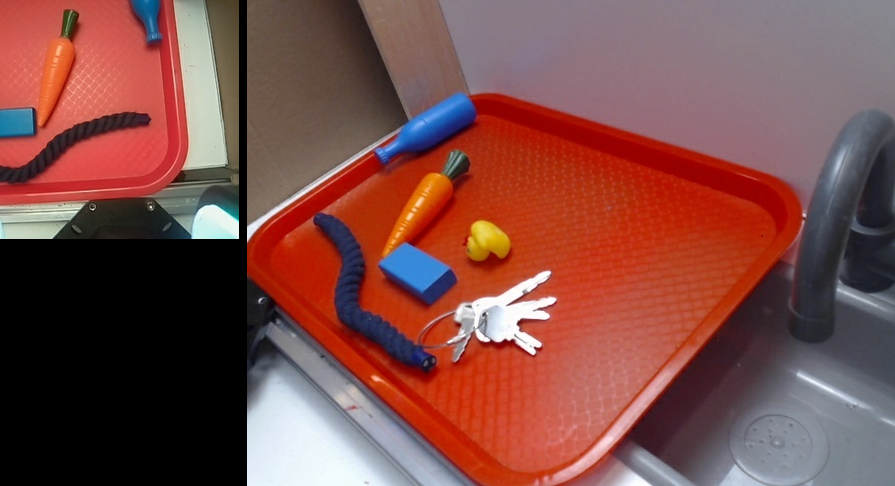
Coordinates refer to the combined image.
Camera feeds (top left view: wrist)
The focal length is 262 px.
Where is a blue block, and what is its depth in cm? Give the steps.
Position in the image: (6, 121)
Endpoints: (5, 109), (7, 137)
Size in the image = sqrt((7 - 5)^2 + (137 - 109)^2) = 28 px
Real size: about 2.9 cm
Depth = focal length * real size / size in the image = 262 * 2.9 / 28 = 27.1 cm
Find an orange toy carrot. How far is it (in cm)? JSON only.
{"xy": [55, 69], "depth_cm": 27.2}
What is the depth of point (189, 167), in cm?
28.0
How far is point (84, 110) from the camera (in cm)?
28.8
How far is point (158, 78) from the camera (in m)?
0.29
